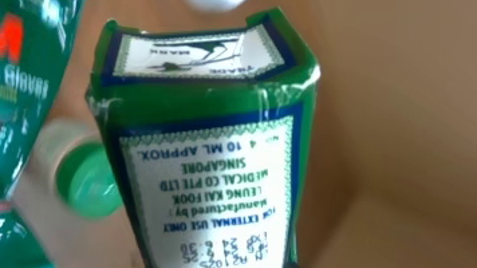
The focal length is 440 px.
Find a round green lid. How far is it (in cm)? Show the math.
Location: (86, 186)
Endpoints: (73, 149), (97, 218)
Apparent size = sqrt((97 - 73)^2 + (218 - 149)^2) = 73 px
True size: about 6.2 cm
Distance = focal length * true size / apparent size = 440 * 6.2 / 73 = 37.4 cm
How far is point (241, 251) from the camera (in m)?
0.062
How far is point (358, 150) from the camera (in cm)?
92.2
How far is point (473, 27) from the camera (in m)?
0.513
